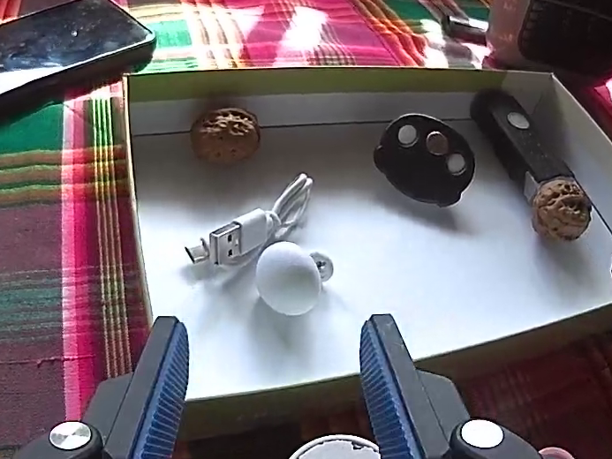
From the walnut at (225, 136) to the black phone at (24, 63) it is 126 mm.
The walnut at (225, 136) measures 30 mm across.
